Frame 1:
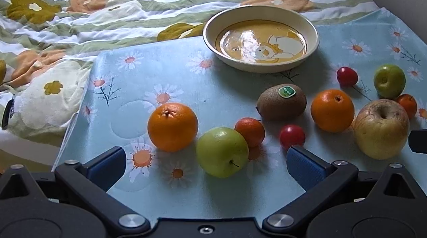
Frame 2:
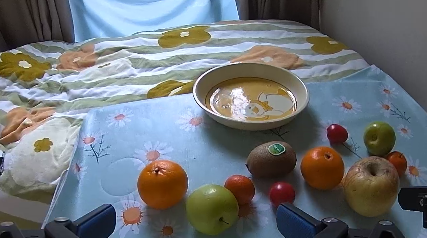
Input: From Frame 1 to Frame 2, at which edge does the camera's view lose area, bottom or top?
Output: bottom
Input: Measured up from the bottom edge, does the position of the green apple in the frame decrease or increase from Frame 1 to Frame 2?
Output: decrease
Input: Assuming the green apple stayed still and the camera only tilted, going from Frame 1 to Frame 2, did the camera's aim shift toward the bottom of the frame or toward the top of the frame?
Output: toward the top of the frame
